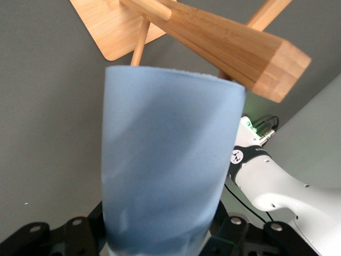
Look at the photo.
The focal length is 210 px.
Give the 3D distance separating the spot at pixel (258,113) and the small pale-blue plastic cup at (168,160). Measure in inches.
23.8 inches

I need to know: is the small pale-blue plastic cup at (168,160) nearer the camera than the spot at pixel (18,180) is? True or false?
true

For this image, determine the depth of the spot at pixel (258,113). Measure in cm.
62.8 centimeters

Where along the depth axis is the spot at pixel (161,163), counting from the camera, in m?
0.090 meters

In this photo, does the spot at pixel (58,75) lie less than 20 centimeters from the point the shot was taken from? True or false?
false

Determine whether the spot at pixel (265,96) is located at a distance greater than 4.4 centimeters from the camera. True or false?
true

